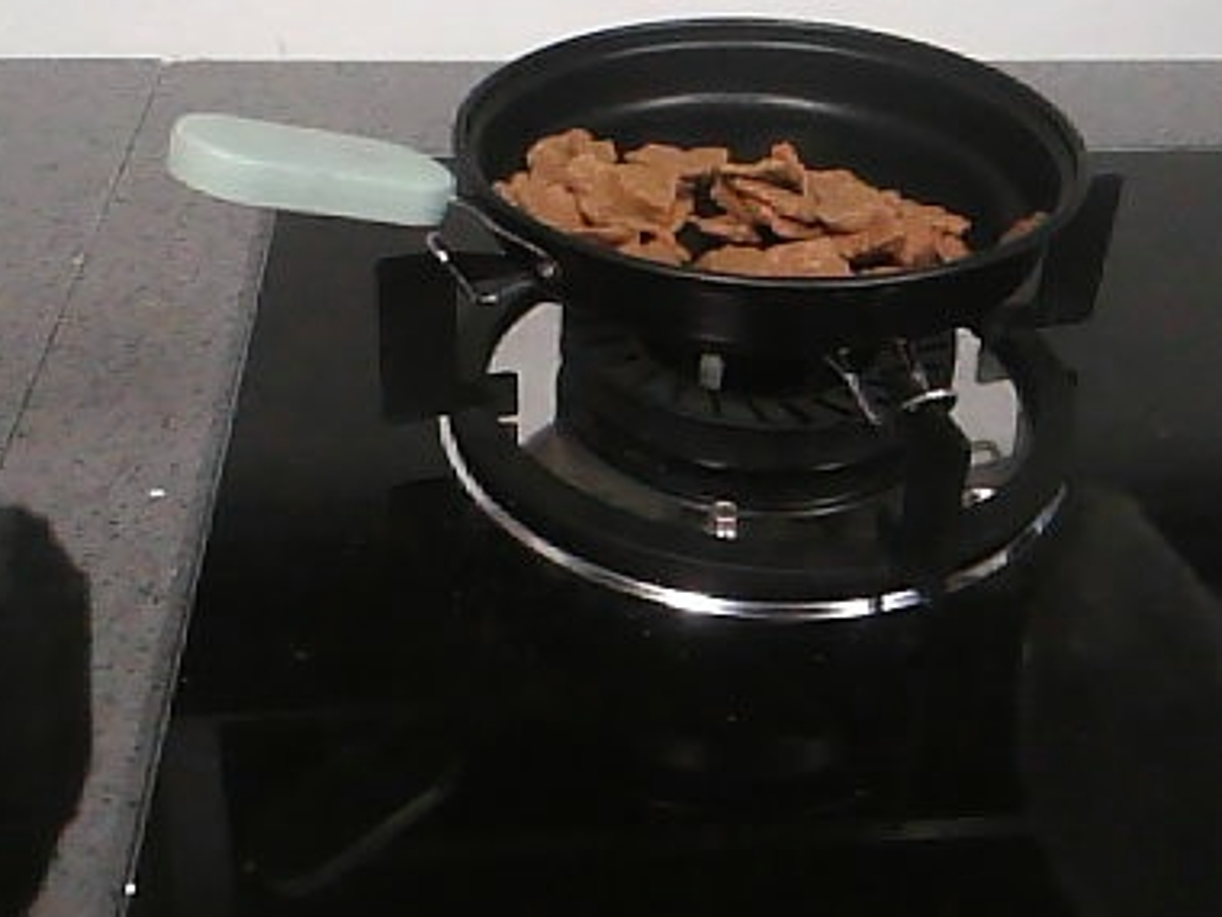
[request] Checking: how far is the pale green handle at pixel <236, 159> from my camera right now in m? Answer in JSON.
[reply] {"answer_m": 0.327}
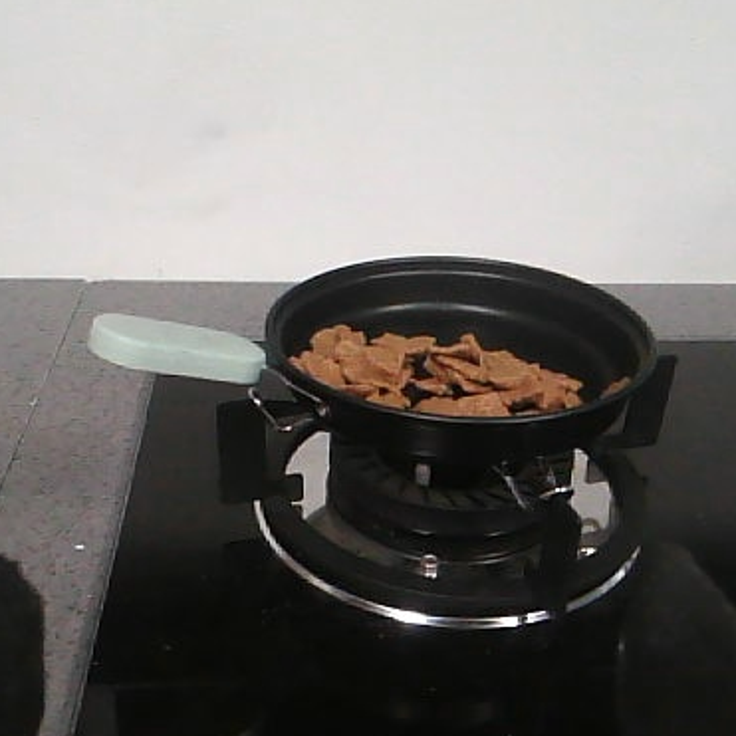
[request] Checking: how far is the pale green handle at pixel <139, 344> from my camera right now in m? Answer in JSON.
[reply] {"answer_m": 0.328}
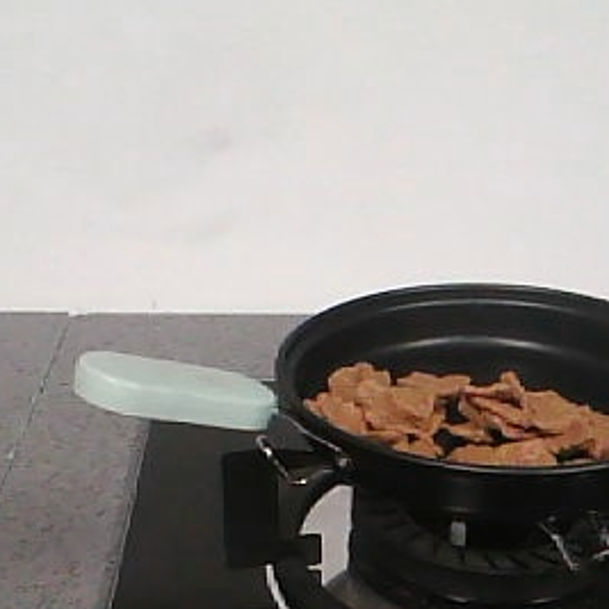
[request] Checking: how far is the pale green handle at pixel <133, 386> from my camera right now in m? Answer in JSON.
[reply] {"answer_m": 0.328}
